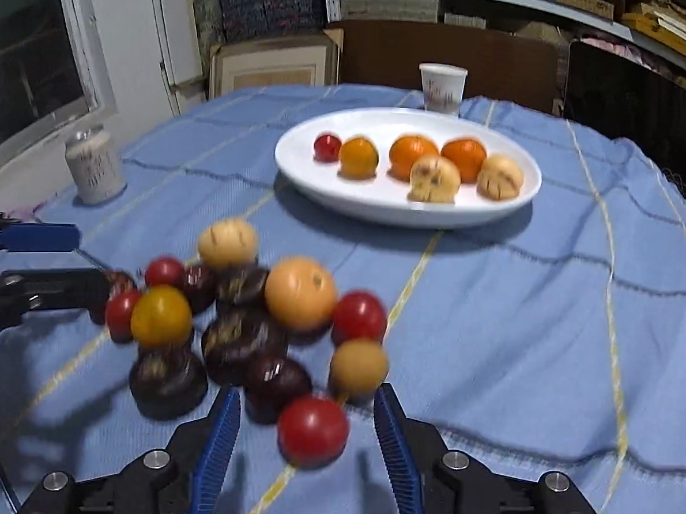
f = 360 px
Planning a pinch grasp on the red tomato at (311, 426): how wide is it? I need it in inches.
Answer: approx. 1.2 in
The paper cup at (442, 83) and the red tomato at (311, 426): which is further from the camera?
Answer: the paper cup
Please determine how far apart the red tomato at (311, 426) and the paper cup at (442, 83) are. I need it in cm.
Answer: approx. 49.0 cm
